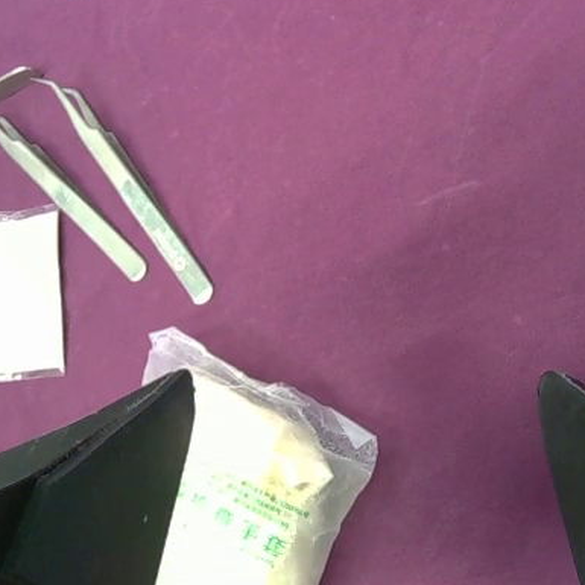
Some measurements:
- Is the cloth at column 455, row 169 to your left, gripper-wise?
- No
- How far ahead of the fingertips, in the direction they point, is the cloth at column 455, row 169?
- It's 7.1 centimeters.
